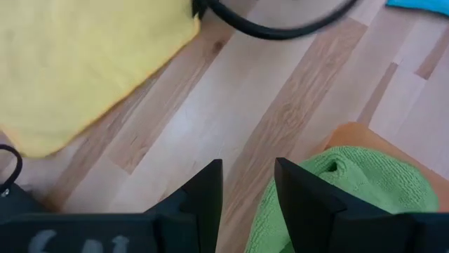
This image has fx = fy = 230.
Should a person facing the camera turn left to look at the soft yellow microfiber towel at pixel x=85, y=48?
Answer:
No
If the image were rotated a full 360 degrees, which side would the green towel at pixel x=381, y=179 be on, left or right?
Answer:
Right
